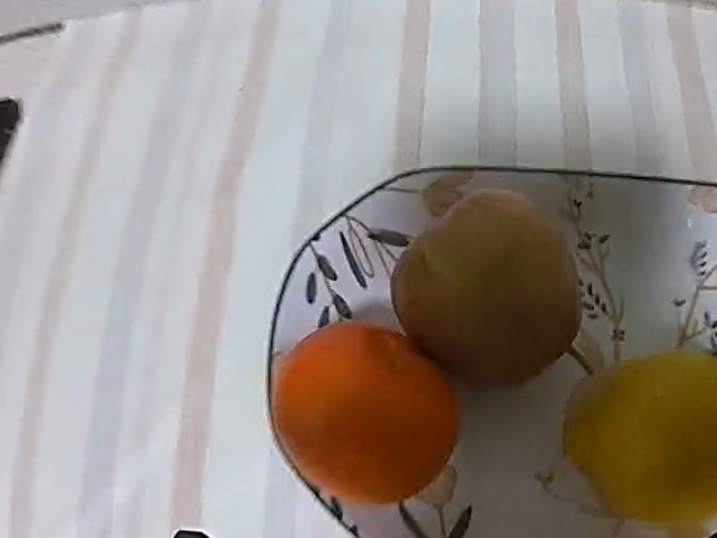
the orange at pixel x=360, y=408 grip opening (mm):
62
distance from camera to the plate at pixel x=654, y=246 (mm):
289
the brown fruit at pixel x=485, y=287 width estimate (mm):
63
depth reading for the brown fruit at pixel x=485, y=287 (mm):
222
